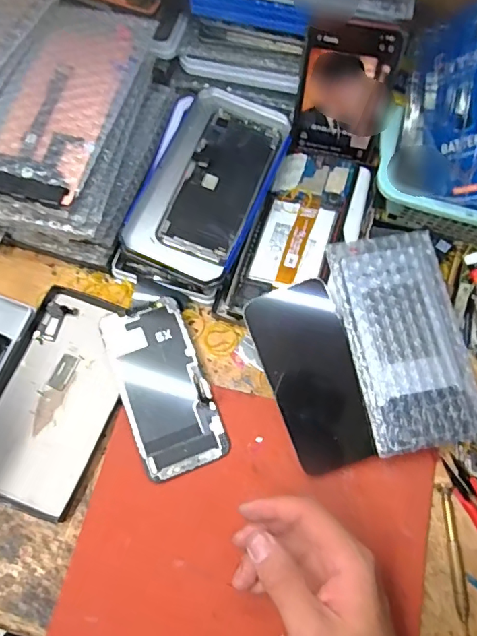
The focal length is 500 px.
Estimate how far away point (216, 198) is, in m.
0.433
